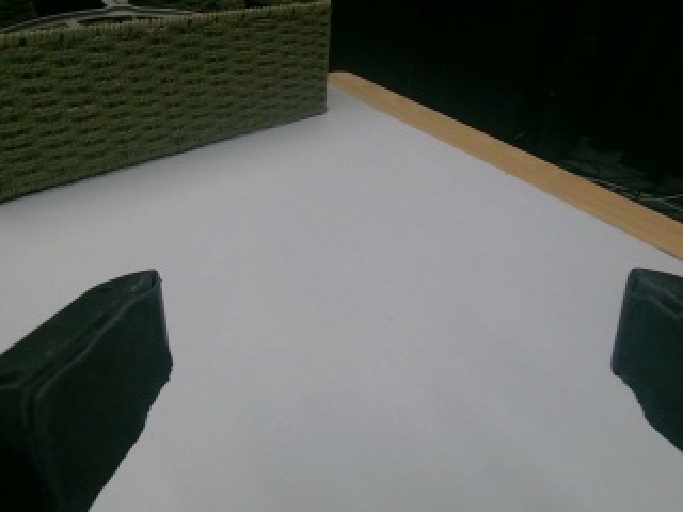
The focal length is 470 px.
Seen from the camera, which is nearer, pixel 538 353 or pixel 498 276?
pixel 538 353

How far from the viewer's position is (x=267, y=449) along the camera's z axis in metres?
0.23

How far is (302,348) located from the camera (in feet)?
0.91

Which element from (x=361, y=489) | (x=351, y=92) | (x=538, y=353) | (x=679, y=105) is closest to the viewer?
(x=361, y=489)

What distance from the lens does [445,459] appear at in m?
0.23

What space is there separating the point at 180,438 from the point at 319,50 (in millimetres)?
425

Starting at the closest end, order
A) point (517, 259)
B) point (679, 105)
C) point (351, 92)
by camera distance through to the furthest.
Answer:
point (517, 259)
point (351, 92)
point (679, 105)

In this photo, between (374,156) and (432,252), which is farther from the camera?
(374,156)

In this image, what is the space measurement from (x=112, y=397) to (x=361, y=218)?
1.077ft

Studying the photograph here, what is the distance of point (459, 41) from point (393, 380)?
1557 millimetres

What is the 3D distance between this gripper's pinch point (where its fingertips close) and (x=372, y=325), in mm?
186

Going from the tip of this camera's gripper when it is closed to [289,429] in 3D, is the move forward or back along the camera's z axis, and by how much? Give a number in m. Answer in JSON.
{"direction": "forward", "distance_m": 0.123}

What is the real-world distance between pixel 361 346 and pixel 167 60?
12.31 inches

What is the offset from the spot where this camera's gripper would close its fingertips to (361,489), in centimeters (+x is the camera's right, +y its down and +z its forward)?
(-0.1, 10.1, 10.1)

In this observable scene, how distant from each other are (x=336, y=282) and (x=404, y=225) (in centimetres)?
9.2

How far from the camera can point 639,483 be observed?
21.9 centimetres

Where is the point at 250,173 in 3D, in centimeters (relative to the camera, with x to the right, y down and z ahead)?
(-8.5, -7.8, 43.9)

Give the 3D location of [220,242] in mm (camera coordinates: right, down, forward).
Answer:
(-92, -11, 356)

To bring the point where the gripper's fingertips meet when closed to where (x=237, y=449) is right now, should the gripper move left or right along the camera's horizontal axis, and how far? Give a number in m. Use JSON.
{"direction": "left", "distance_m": 0.061}

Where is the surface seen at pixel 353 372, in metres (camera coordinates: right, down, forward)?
(0.007, 0.066, 0.265)

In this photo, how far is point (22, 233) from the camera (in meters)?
0.35

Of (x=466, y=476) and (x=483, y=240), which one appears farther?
(x=483, y=240)

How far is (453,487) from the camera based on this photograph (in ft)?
0.70

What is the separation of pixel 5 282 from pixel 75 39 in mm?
193

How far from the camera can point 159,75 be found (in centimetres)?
41.5

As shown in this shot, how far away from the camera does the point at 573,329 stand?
297 millimetres

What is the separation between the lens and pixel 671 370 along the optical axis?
0.08m
